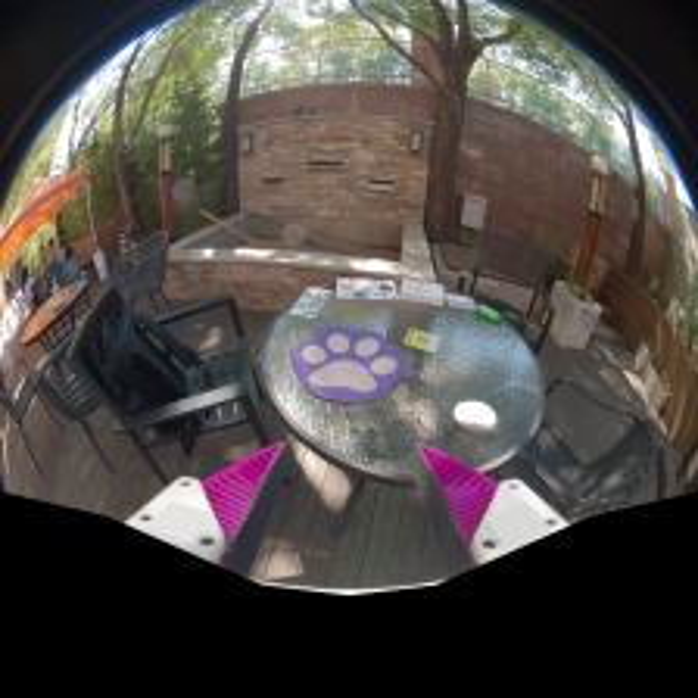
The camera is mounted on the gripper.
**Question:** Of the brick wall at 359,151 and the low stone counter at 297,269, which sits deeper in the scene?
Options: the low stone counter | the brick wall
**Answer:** the brick wall

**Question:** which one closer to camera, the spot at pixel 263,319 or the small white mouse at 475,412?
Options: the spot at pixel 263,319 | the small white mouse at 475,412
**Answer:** the small white mouse at 475,412

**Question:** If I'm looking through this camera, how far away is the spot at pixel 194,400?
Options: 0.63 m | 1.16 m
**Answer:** 0.63 m

